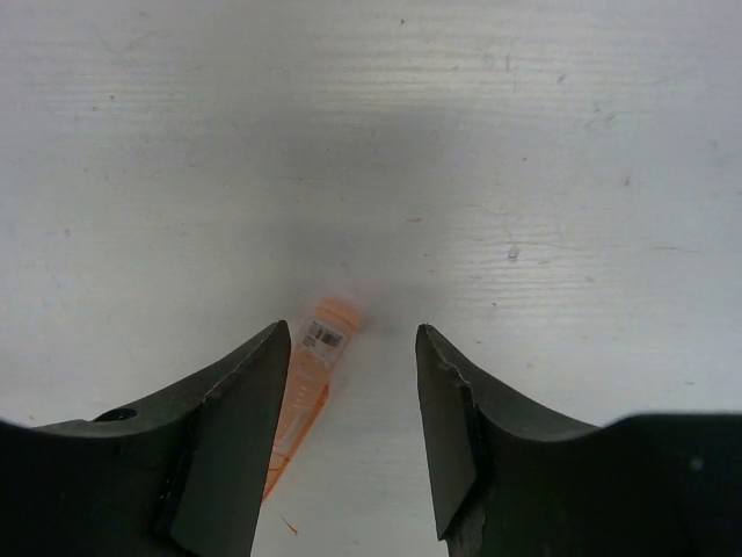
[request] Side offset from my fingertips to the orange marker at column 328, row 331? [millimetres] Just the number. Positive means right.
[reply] -10
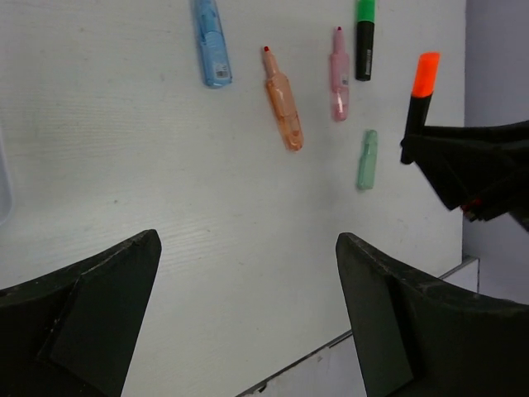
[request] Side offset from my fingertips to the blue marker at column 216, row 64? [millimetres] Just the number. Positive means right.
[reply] -36
